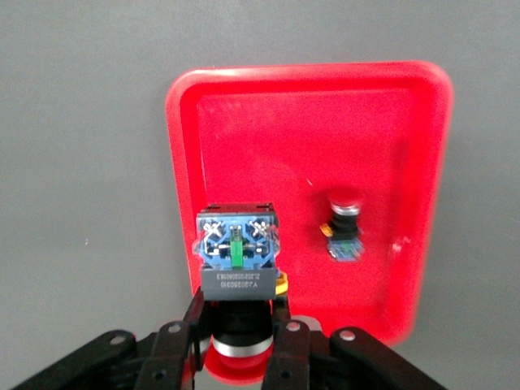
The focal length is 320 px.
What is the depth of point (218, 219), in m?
0.138
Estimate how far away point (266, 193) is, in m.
0.352
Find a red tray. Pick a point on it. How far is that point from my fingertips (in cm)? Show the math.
Where the fingertips would meet: pixel (242, 317), depth ≈ 16.4 cm
Red tray: pixel (280, 136), depth ≈ 32.7 cm
Ahead = object depth − fingertip depth = 32.7 − 16.4 = 16.3 cm
Right of the fingertips ≈ 2.9 cm
Down from the fingertips ≈ -12.7 cm
Total distance = √(ahead² + right² + down²) = √(16.3² + 2.9² + (-12.7)²) = 20.9 cm
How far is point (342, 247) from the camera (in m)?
0.342
